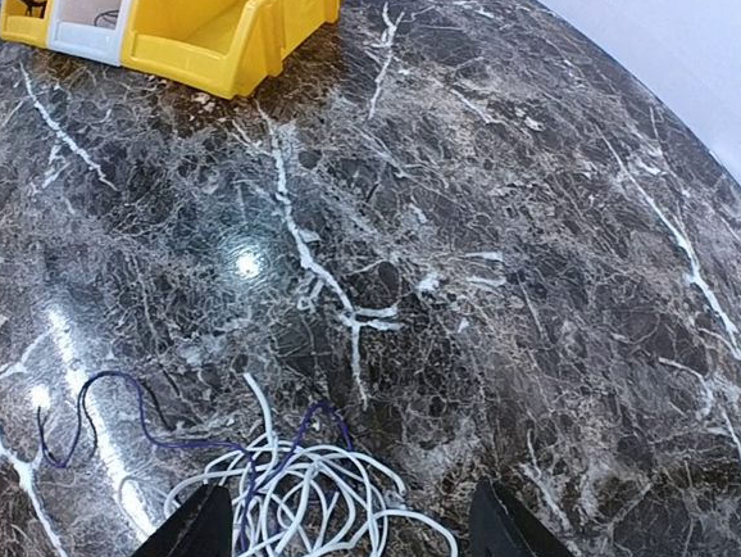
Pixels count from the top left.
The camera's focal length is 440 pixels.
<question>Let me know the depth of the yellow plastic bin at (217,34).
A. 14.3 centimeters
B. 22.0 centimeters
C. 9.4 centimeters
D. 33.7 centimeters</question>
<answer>D. 33.7 centimeters</answer>
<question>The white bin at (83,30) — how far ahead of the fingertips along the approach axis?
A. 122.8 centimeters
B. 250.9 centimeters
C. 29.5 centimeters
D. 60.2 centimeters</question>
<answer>C. 29.5 centimeters</answer>
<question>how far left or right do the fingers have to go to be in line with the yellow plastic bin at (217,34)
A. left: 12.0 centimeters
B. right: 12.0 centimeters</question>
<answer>A. left: 12.0 centimeters</answer>
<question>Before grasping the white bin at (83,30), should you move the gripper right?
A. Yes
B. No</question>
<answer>B. No</answer>
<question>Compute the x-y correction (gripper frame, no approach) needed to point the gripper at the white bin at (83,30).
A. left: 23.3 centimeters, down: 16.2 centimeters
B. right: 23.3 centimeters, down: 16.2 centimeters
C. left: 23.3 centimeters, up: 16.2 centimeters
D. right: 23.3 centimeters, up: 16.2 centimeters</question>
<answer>C. left: 23.3 centimeters, up: 16.2 centimeters</answer>
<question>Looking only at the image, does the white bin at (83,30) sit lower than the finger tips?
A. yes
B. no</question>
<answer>B. no</answer>
